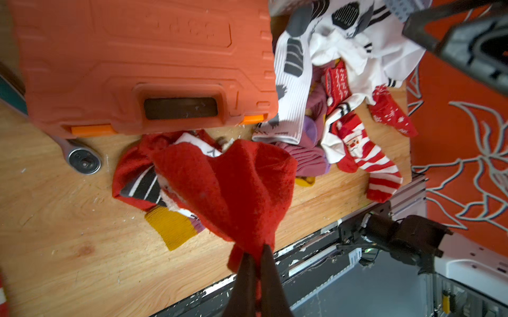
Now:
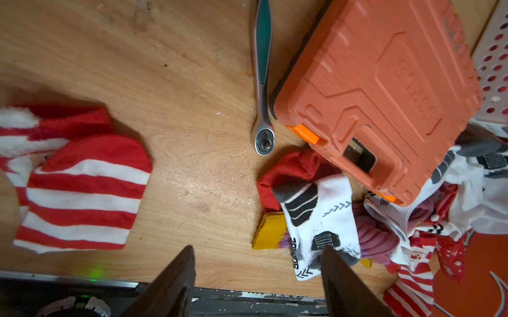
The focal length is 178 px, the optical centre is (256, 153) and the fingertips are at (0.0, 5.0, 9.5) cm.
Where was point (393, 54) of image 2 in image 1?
[107, 11]
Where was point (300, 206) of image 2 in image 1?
[149, 189]
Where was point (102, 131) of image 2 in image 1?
out of view
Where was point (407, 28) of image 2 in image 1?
out of view
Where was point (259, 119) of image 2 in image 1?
[65, 148]
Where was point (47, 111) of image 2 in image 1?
out of view
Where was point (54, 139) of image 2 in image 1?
out of view
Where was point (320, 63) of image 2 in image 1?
[27, 71]
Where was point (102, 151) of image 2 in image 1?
out of view
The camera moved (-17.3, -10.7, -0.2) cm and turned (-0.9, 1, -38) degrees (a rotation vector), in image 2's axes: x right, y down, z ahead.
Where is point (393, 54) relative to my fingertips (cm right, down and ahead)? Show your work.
Match in image 1: (107, 11)
Lens distortion: small
Corrected for the turn = (107, 11) rotated by (0.9, -1, 38) degrees = (223, -60)
Shift in x = 223 - 393 = -170 px
Pixels from centre = 223 - 256 = -33 px
Depth = (focal length * move right - pixels from centre * move ahead) / shift = (178 * (-17.3) - (-33) * (-0.2)) / (-170) = (-3079.4 - 6.6) / (-170) = -3086 / (-170) = 18.2 cm
Right of the camera: about 14.0 cm
Down from the camera: about -9.5 cm
From the fingertips = (right, down, depth) - fingertips = (14.0, -9.5, 18.2) - (0.0, 5.0, 9.5) = (14.0, -14.5, 8.7) cm
Is that point where the fingertips would close? no
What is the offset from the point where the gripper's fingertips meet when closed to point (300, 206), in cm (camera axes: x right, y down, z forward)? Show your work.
Match in image 1: (149, 189)
Lens distortion: small
Corrected for the turn = (149, 189) rotated by (0.9, -1, 38) degrees = (146, 111)
Shift in x = 146 - 300 = -154 px
Pixels from centre = 146 - 256 = -110 px
Depth = (focal length * move right - pixels from centre * move ahead) / shift = (178 * (-17.3) - (-110) * (-0.2)) / (-154) = (-3079.4 - 22) / (-154) = -3101.4 / (-154) = 20.1 cm
Right of the camera: about 4.9 cm
Down from the camera: about 5.6 cm
From the fingertips = (right, down, depth) - fingertips = (4.9, 5.6, 20.1) - (0.0, 5.0, 9.5) = (4.9, 0.6, 10.6) cm
Is that point where the fingertips would close? no
